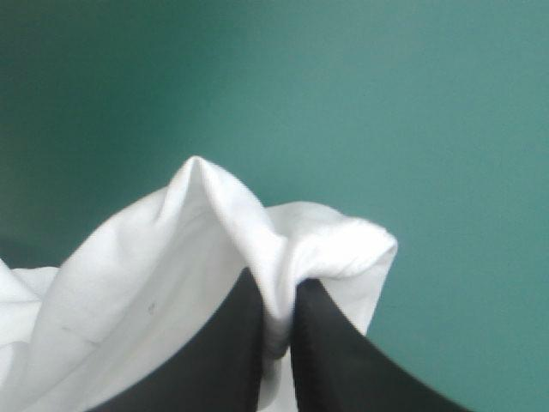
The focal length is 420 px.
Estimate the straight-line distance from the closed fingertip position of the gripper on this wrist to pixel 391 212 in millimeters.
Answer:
93

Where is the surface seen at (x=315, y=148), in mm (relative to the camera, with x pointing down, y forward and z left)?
(-18, 197, -19)

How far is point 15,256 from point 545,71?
25.6cm

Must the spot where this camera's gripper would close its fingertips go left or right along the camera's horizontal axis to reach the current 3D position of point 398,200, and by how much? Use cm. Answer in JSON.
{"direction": "right", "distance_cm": 5.6}

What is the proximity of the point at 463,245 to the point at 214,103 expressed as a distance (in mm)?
132

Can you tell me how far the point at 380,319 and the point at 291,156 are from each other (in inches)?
3.32

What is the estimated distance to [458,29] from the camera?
20.1cm

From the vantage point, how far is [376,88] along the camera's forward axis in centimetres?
19.9

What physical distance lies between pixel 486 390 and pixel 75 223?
0.199 metres

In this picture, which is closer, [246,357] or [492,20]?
[246,357]

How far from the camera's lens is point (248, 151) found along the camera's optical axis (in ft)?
0.640

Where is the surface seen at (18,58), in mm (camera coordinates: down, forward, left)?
(-57, 192, 114)

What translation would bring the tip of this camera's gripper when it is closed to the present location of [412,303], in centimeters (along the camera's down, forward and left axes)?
(2.1, 7.2, -6.2)

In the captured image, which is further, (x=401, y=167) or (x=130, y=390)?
(x=401, y=167)

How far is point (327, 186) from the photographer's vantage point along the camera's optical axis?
0.196 metres

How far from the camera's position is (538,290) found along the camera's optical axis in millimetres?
196

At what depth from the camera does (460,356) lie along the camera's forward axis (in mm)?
193

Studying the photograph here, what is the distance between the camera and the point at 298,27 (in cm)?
19.8

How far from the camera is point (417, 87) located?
0.200m

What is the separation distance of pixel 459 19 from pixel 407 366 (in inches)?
6.38

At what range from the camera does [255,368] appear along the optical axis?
0.282 ft

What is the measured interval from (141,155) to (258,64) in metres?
0.068

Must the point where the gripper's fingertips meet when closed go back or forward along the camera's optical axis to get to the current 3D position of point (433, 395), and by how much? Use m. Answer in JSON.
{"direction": "back", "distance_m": 0.058}

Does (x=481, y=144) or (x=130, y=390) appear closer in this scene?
(x=130, y=390)

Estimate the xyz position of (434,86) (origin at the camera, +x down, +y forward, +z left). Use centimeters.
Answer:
(-4.7, 20.0, -7.5)
